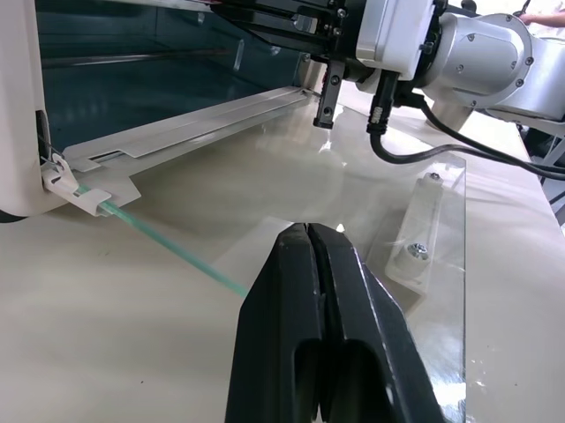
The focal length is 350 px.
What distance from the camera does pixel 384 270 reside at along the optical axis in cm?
18.9

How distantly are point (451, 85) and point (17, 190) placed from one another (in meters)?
0.235

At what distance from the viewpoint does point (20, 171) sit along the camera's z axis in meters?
0.124

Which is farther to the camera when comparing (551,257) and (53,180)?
(551,257)

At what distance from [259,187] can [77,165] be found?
10.8cm

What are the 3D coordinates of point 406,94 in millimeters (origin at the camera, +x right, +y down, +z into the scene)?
(86, -82, 239)

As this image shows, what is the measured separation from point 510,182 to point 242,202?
0.327 m

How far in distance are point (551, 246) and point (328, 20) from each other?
0.858 feet

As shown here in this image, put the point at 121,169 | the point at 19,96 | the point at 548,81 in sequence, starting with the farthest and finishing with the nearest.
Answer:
the point at 548,81 > the point at 121,169 > the point at 19,96

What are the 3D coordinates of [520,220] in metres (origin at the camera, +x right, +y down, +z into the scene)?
(0.218, 0.007, 0.315)

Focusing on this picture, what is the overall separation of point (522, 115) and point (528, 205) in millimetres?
159

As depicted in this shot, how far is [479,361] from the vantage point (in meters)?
0.171

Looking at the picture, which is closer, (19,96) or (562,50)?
(19,96)

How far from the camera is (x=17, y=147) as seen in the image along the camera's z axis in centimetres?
11.9

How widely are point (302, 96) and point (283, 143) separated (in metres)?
0.088

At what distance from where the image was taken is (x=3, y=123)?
113 millimetres

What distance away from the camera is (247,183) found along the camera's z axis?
0.224 m

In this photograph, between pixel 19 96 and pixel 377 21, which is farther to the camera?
pixel 377 21

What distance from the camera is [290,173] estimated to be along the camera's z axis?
9.76 inches

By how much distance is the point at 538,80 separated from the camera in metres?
0.213

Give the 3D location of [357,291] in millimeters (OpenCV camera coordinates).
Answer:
(14, 15, 65)

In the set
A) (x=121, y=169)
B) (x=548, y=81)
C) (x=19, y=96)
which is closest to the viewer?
(x=19, y=96)

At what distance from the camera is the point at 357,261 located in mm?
73
